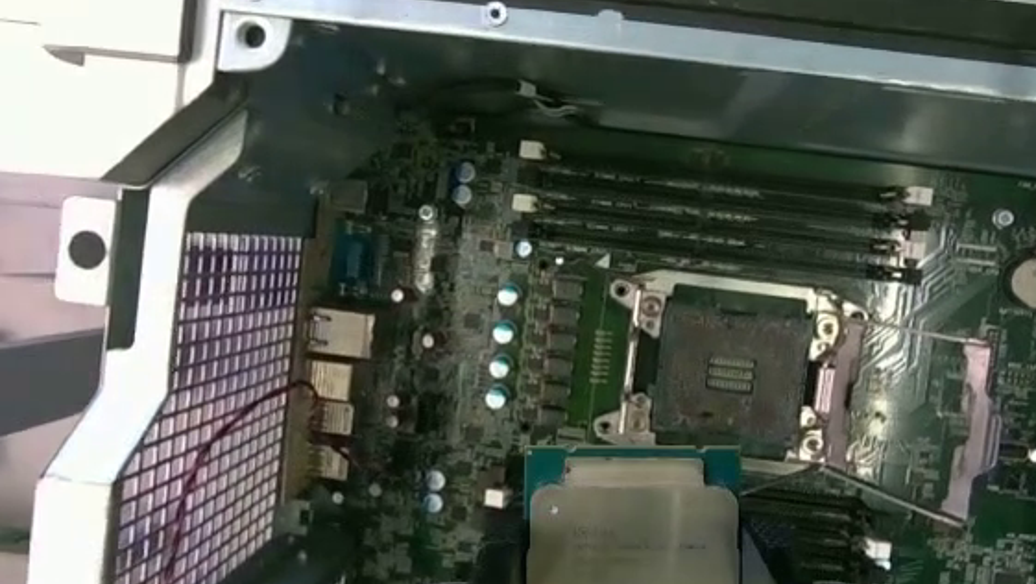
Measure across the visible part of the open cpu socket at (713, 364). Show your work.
Physical span ≈ 8.9 cm
Opposite edges: (628, 355), (854, 379)
Span in the image = √((854 - 628)² + (379 - 355)²) = 227 px
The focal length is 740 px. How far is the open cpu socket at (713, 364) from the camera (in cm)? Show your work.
Distance from the camera = focal length · physical span / span in the image = 740 · 8.9 / 227 = 29.0 cm
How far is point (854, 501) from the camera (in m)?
0.292
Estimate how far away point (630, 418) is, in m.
0.295
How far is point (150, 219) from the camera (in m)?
0.165
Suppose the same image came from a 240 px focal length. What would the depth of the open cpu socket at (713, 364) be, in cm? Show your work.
Distance from the camera = focal length · physical span / span in the image = 240 · 8.9 / 227 = 9.4 cm
